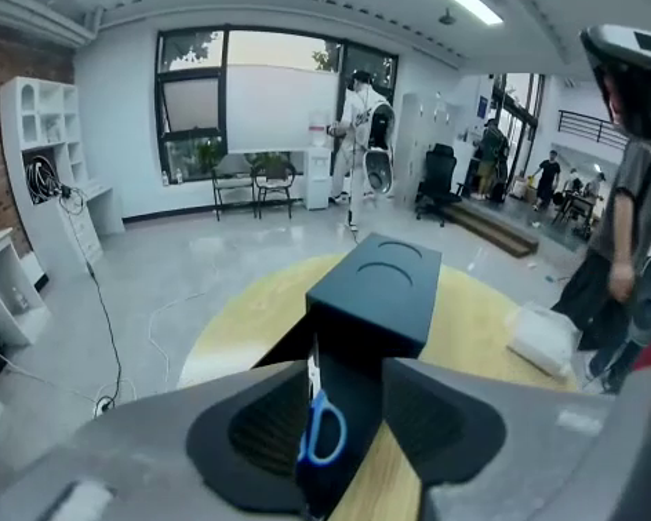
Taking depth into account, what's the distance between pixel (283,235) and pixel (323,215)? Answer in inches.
Just about 27.4 in.
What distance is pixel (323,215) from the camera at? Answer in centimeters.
I'd say 259.1 cm.
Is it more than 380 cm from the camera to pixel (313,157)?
No.
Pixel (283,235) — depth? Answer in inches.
That's 83.2 in.
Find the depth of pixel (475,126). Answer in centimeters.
Approximately 300.6 cm.
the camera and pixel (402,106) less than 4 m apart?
Yes.
